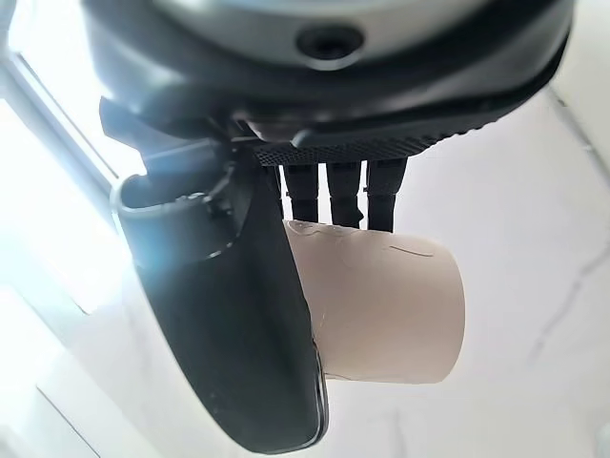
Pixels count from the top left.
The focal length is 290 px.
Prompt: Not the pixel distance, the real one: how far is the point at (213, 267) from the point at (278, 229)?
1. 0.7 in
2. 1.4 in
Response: 1

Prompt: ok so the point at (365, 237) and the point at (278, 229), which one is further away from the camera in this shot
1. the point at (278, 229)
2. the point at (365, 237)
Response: 2

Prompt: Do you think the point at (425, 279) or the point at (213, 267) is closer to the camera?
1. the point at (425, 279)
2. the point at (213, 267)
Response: 2

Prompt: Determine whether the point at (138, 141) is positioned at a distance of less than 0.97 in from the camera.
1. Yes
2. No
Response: 2

